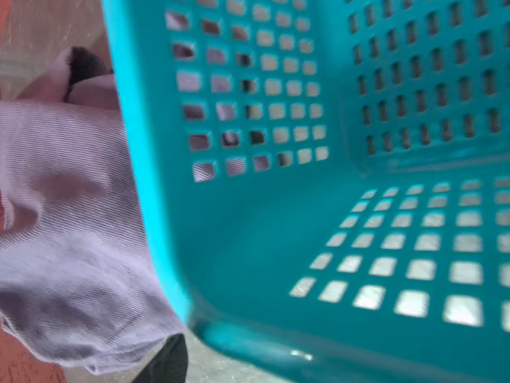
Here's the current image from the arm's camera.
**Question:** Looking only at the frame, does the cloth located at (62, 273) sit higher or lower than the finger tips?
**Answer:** The cloth located at (62, 273) is higher in the frame.

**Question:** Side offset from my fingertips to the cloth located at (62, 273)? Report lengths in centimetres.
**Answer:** Around 14.1 cm to the left.

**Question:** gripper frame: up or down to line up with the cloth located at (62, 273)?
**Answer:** In the tool frame, the vertical direction toward the cloth located at (62, 273) is down.

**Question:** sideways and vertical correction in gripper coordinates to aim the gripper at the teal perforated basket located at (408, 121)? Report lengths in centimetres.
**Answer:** It's 6.4 cm to the right and 5.3 cm up.

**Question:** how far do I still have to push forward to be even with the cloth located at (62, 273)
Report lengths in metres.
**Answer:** Roughly 0.077 m ahead of the tips.

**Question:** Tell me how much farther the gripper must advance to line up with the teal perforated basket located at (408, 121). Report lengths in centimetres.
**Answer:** About 8.4 cm.

